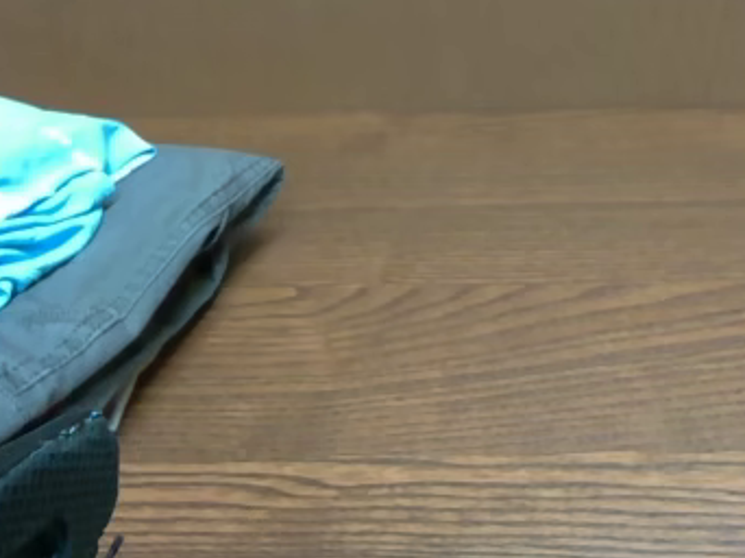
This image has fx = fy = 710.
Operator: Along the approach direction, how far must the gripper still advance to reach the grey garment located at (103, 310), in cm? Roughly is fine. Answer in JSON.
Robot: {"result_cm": 17}
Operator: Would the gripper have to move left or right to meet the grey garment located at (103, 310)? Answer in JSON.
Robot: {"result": "left"}
